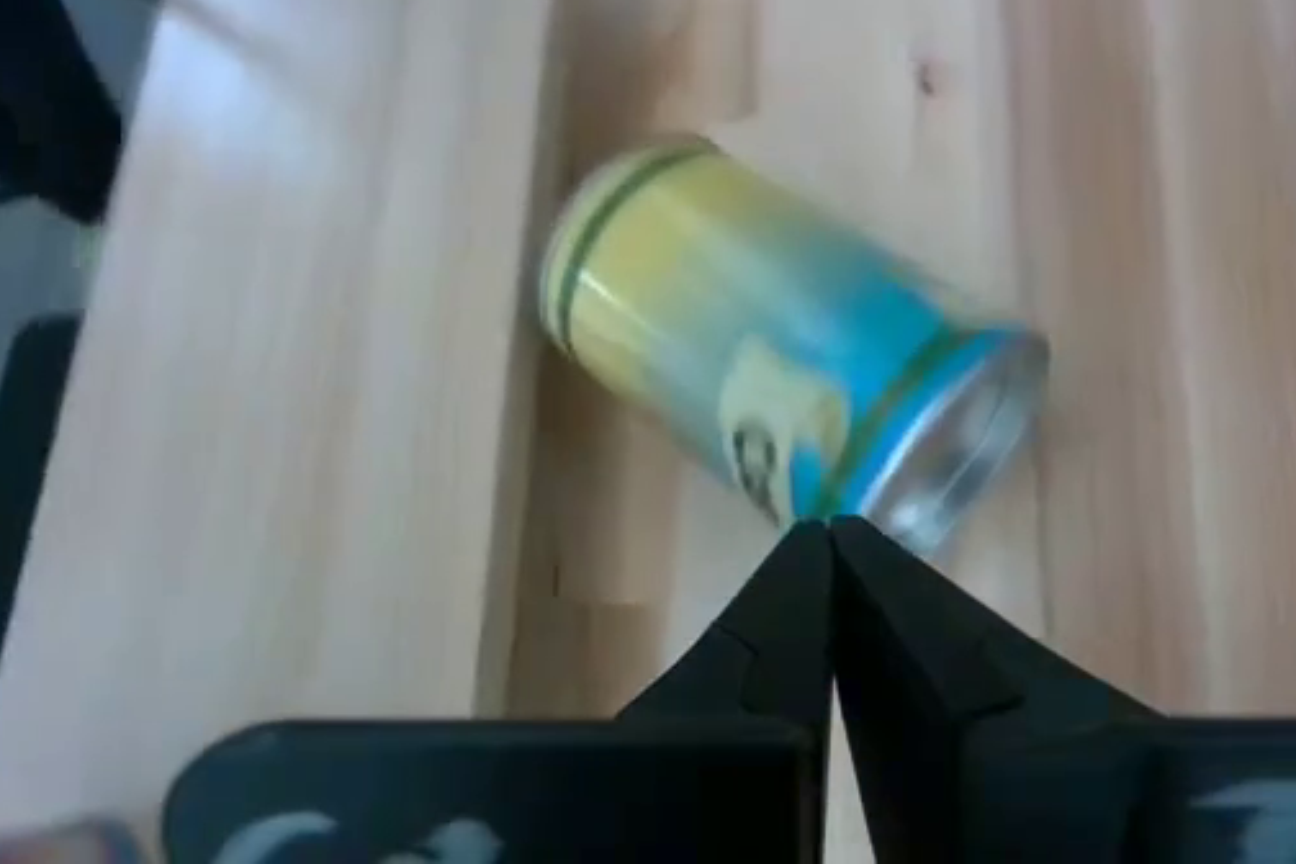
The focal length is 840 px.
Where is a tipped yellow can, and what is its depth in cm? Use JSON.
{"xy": [777, 387], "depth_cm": 16.9}
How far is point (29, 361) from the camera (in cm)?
188.6
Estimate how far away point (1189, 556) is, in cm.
18.4
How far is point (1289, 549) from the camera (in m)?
0.177
